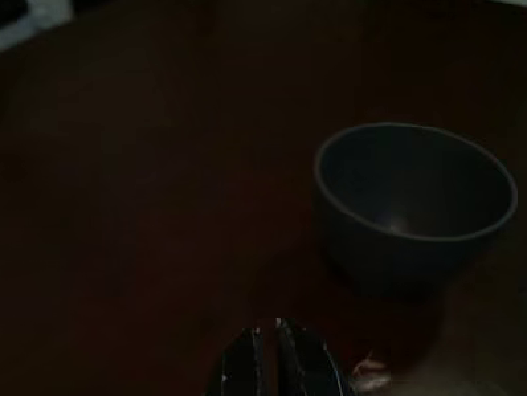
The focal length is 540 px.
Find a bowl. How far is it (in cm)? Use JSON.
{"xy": [413, 203], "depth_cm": 27.0}
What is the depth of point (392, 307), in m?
0.250
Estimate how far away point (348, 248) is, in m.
0.228
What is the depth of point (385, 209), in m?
0.275
